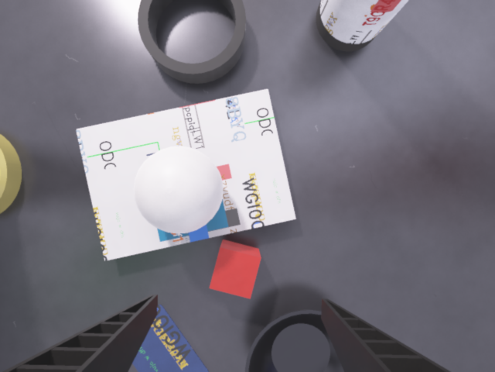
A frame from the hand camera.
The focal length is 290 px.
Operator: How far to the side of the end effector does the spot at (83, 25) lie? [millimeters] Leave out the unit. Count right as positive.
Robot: -149
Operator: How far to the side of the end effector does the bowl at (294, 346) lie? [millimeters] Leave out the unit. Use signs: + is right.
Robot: 50
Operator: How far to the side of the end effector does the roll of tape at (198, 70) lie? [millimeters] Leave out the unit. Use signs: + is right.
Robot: -37
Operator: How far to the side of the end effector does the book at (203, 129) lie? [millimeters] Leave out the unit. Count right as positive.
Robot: -34
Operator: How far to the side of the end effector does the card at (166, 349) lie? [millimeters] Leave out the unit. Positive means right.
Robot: -71
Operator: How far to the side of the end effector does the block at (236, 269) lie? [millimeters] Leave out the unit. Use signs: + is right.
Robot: -4
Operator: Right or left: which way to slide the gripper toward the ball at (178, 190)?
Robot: left
